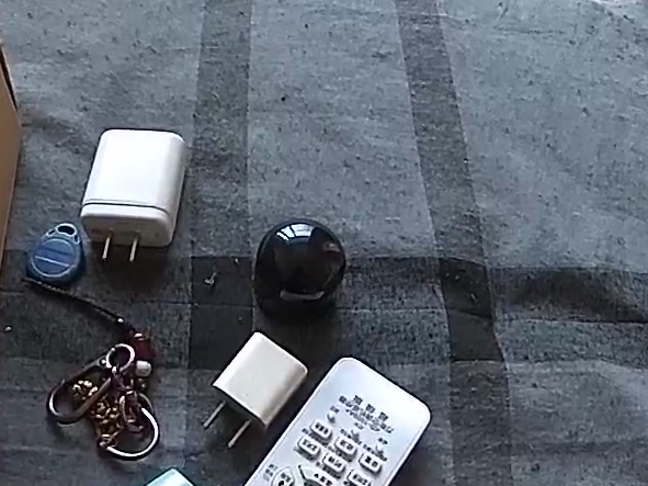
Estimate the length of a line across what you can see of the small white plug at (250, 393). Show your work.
Real size ≈ 2.8 cm
Endpoints: (222, 370), (276, 414)
Size in pixels = sqrt((276 - 222)^2 + (414 - 370)^2) = 70 px
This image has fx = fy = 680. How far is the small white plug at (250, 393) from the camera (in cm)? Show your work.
Distance from the camera = focal length * real size / size in pixels = 680 * 2.8 / 70 = 27.2 cm
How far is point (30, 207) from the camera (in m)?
0.315
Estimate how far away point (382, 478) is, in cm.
26.0
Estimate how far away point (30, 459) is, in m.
0.271
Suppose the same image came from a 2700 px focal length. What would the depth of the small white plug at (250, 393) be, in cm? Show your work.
Distance from the camera = focal length * real size / size in pixels = 2700 * 2.8 / 70 = 108.0 cm
